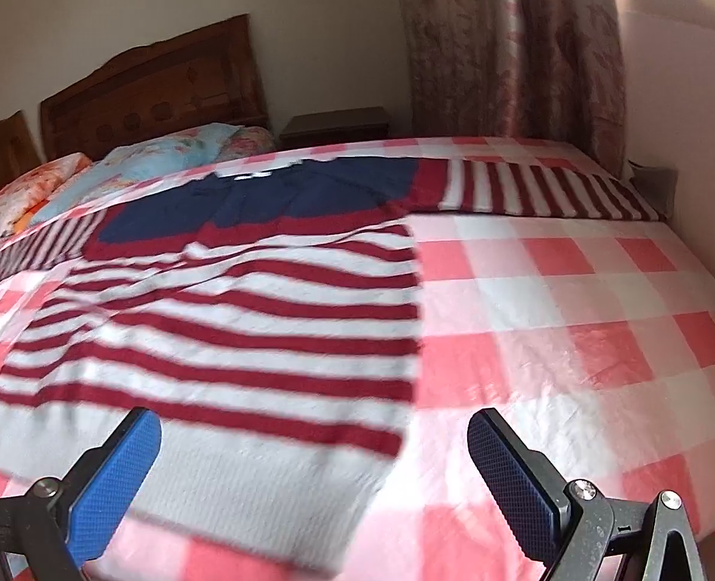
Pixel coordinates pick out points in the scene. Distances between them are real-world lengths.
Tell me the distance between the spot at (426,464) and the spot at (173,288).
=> 23.6 cm
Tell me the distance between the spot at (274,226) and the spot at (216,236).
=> 6.1 cm
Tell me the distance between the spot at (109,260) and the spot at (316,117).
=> 152.3 cm
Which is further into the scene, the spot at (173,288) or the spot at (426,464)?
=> the spot at (173,288)
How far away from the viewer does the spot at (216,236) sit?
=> 35.1 cm
